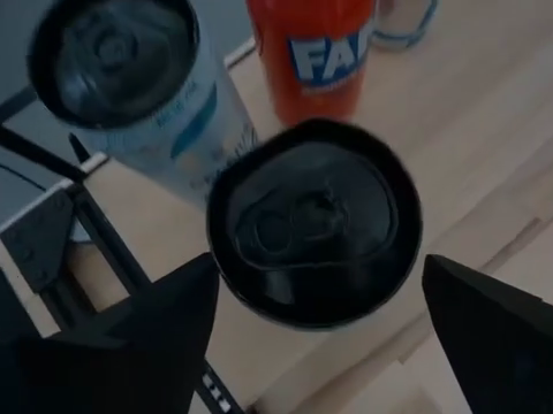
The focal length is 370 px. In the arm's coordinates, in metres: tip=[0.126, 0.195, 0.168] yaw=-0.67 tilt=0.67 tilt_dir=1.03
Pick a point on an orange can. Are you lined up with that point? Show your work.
Orange can: at (311, 32)
Spot straight below the gripper: (336, 306)
Error right in the picture ≈ -0.006 m
Error up in the picture ≈ 0.112 m
Picture right, in the arm's axes = (cos(yaw), sin(yaw)) = (cos(-0.67), sin(-0.67)) = (0.784, -0.621)
Picture up, in the arm's axes = (-sin(yaw), cos(yaw)) = (0.621, 0.784)
Move = error right * picture right + error up * picture up = -0.006 * (0.784, -0.621) + 0.112 * (0.621, 0.784) = (0.065, 0.092) m
New position = tip + move = (0.126, 0.195) + (0.065, 0.092) = (0.191, 0.287) m
Length of the move = sqrt(0.065^2 + 0.092^2) = 0.113 m
Lined up (within 0.02 m)? 0.113 >= 0.02, so no
